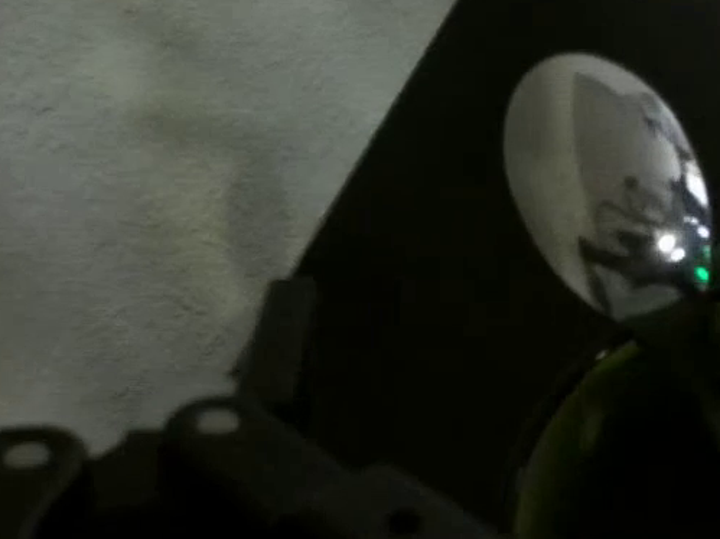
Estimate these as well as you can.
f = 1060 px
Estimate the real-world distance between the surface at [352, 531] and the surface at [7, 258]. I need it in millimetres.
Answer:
264 millimetres
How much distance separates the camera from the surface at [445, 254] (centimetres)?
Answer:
40.0 centimetres
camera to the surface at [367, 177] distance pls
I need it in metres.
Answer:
0.455 metres
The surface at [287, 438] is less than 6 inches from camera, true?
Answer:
Yes
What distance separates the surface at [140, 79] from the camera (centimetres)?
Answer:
36.7 centimetres
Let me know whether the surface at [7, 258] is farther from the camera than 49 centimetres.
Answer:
No
